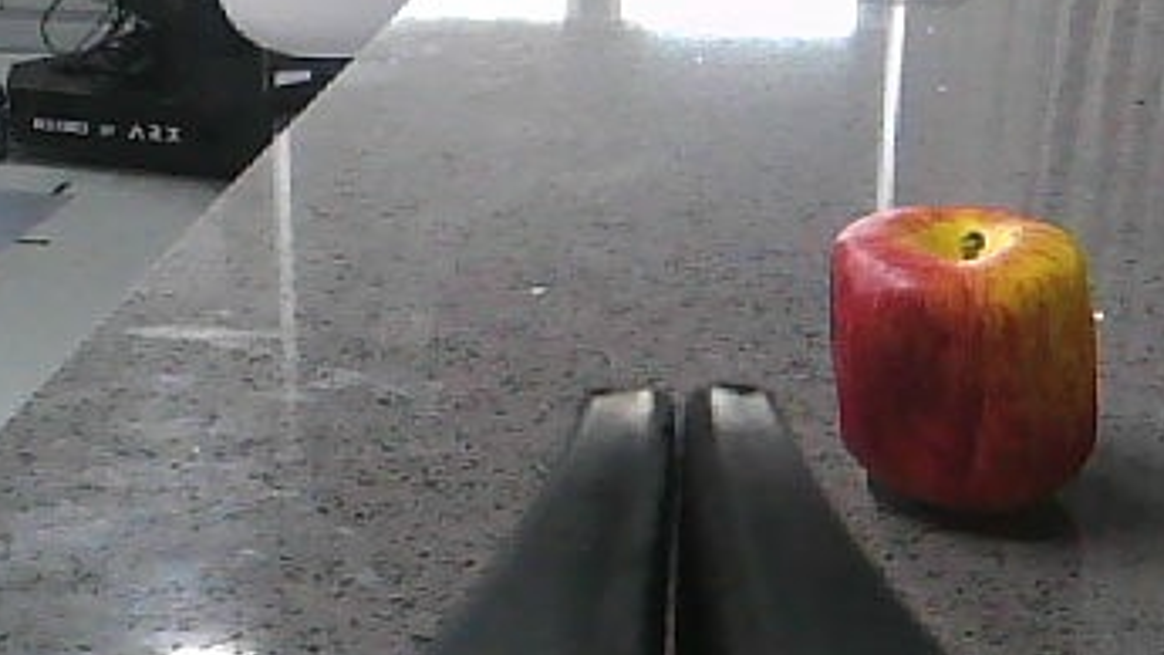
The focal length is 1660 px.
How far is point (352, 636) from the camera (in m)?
0.35
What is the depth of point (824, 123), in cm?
71.9
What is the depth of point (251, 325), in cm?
49.9
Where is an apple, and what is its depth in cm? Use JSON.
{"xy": [970, 362], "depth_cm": 38.8}
